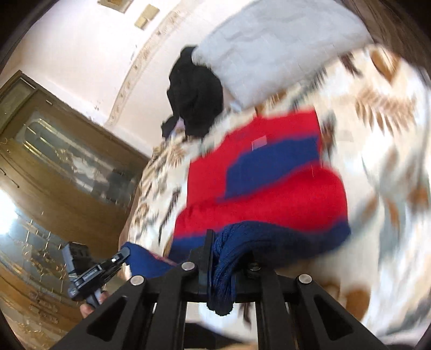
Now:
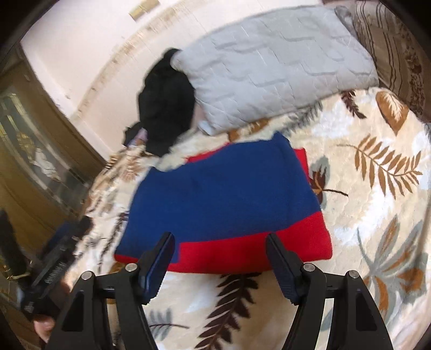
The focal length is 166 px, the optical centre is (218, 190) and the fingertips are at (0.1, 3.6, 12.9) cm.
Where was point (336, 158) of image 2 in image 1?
[340, 111]
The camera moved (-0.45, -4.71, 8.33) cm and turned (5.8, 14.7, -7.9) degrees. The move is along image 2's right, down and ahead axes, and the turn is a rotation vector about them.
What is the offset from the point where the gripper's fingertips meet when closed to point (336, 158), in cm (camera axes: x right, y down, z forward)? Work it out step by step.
Same point in image 1: (340, 111)
Lens distortion: too large to triangulate
Depth by eye ≈ 22.5 cm
Right of the camera ≈ 20.0 cm
Down from the camera ≈ -5.4 cm
From the fingertips = (right, down, depth) − fingertips = (20.0, -5.4, 22.5) − (0.1, 3.6, 12.9) = (19.9, -9.0, 9.6) cm
Is that point where the fingertips would close? no
